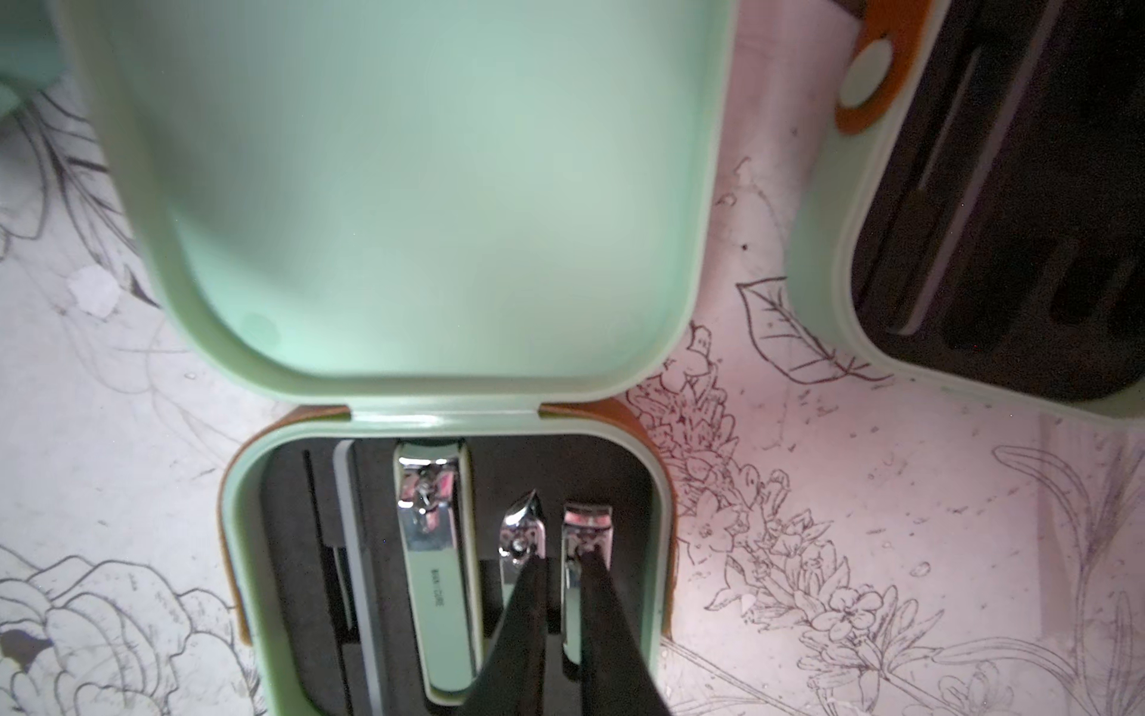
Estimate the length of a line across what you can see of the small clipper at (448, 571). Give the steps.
Actual size ≈ 1.8 cm
Edge pixels: (407, 575), (476, 569)
Apparent size = √((476 - 407)² + (575 - 569)²) = 69 px
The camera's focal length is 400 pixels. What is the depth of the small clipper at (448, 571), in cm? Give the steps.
Distance = focal length · actual size / apparent size = 400 · 1.8 / 69 = 10.4 cm
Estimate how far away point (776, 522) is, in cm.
12.6
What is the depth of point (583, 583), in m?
0.08
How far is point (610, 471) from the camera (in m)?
0.10
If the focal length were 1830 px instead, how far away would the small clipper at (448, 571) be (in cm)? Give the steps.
Distance = focal length · actual size / apparent size = 1830 · 1.8 / 69 = 47.7 cm
